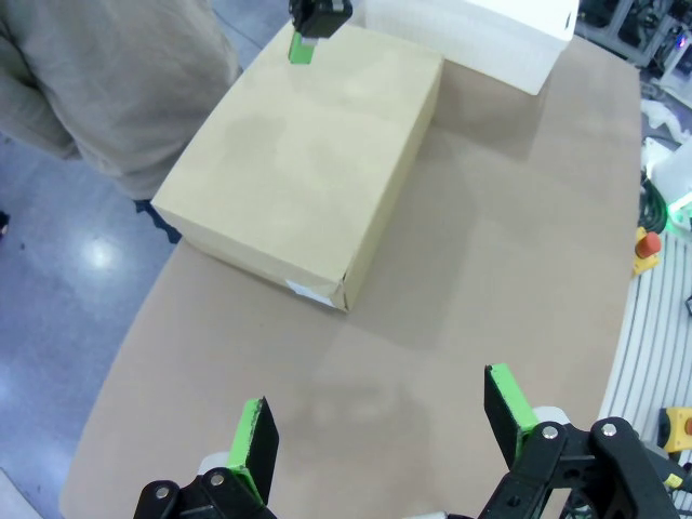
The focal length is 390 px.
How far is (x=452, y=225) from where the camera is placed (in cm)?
50.0

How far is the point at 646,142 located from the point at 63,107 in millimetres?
1110

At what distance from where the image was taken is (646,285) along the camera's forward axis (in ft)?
1.956

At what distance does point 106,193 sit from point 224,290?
5.074 ft

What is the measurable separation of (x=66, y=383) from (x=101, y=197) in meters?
0.874

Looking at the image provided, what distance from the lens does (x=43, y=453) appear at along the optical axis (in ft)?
3.970

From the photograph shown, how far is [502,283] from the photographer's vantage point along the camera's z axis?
472 millimetres

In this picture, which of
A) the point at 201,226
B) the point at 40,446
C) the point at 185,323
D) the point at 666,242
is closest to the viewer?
the point at 201,226

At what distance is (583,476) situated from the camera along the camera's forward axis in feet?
0.264

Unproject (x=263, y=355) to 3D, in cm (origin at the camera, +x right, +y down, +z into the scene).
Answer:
(-10.2, 10.6, 45.2)

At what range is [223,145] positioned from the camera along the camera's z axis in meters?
0.407

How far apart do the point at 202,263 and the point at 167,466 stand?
0.881 ft

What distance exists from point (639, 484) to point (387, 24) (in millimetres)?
696

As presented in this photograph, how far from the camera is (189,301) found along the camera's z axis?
1.564 ft

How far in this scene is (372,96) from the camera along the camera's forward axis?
16.70 inches

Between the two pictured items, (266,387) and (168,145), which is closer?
(266,387)

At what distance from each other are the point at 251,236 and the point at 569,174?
0.469 meters

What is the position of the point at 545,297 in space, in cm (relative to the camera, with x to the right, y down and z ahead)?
(25.4, 4.1, 46.3)

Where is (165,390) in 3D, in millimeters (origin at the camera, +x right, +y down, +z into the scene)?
(-229, 156, 439)

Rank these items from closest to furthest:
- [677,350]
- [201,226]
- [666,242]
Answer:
[201,226] < [677,350] < [666,242]

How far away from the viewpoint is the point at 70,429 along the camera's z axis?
49.24 inches

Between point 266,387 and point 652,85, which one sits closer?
point 266,387

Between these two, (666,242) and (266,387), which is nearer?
(266,387)
